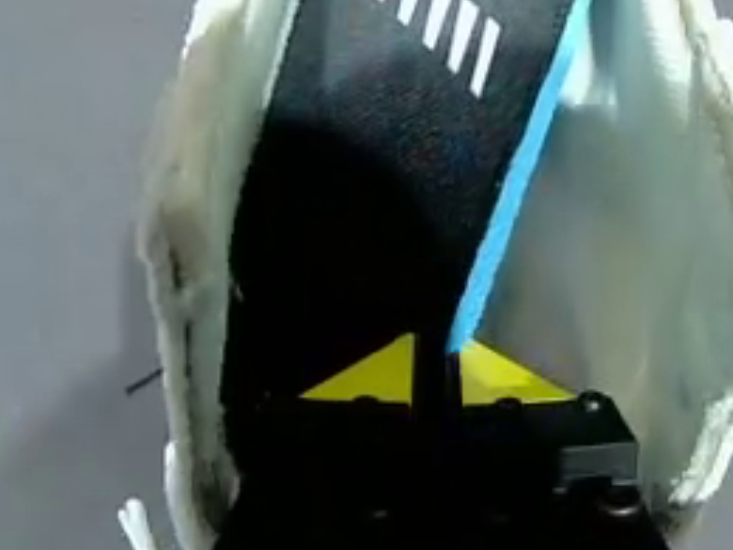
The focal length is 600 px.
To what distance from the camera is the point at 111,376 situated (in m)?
0.169

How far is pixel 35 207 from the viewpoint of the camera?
0.166 meters

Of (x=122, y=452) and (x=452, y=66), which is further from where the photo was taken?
(x=122, y=452)

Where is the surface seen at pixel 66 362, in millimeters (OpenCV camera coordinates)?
(-94, 32, 170)

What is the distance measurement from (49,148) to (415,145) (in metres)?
0.122

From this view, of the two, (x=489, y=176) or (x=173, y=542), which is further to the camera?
(x=173, y=542)

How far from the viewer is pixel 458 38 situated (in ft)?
0.340

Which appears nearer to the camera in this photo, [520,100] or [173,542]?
[520,100]

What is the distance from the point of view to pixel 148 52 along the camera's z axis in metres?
0.161

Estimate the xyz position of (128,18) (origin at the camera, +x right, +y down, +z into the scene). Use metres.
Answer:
(-0.076, -0.073, 0.160)

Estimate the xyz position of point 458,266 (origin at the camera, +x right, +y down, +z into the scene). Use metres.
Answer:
(0.017, -0.002, 0.114)

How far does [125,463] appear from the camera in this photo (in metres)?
0.172

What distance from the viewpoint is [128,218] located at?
16.5 centimetres

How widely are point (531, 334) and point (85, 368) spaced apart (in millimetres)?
131

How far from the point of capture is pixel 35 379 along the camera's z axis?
17.1 cm

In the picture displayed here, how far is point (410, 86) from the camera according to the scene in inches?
4.18

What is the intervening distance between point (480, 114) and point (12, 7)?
0.162 meters

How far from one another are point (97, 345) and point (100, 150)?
2.27 inches

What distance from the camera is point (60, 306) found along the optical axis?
16.8cm

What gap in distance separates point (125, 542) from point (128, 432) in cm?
4.2

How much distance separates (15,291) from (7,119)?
2.12 inches
